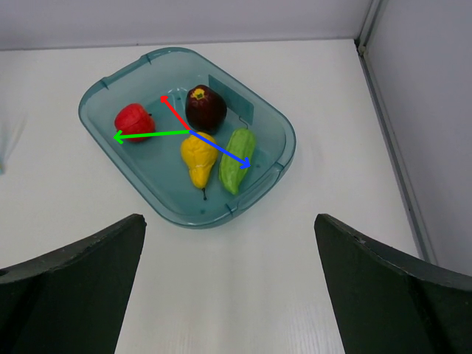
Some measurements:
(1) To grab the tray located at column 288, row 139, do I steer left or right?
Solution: right
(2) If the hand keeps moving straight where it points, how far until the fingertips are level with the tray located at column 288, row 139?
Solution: roughly 25.1cm
